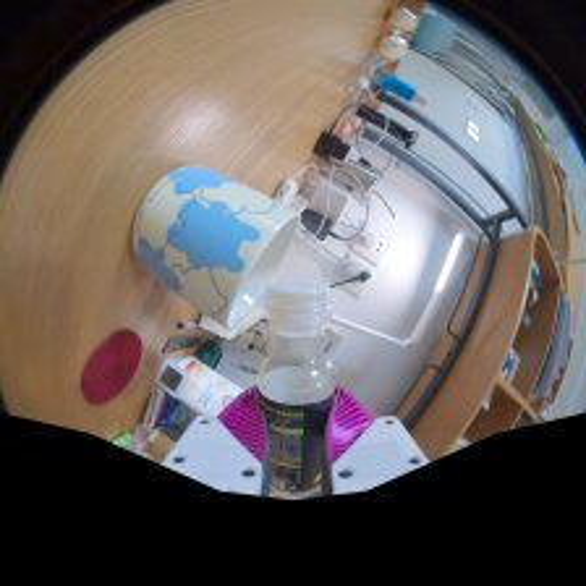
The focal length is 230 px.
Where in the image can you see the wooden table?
[105, 184]

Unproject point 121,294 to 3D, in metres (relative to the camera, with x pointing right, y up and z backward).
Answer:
(-0.123, -0.002, -0.127)

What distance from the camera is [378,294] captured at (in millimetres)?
549

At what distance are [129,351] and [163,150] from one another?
0.171m

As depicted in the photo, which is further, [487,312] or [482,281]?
[482,281]

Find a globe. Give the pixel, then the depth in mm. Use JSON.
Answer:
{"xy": [205, 223], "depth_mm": 96}

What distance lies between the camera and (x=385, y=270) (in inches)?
21.63

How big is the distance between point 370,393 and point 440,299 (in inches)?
12.88

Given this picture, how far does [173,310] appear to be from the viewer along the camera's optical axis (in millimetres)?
225

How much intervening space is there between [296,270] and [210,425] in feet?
1.564

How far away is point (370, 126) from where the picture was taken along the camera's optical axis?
1.691 feet

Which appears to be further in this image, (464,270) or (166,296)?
(464,270)

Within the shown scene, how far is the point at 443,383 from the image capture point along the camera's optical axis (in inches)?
16.70

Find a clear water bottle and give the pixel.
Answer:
(299, 398)

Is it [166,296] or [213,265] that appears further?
[166,296]

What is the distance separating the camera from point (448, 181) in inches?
20.22

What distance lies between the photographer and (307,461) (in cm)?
10.6

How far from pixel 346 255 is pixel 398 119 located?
463mm

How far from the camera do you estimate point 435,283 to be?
1.800 ft

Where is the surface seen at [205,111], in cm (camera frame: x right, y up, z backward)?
(-5.5, 11.1, -9.8)
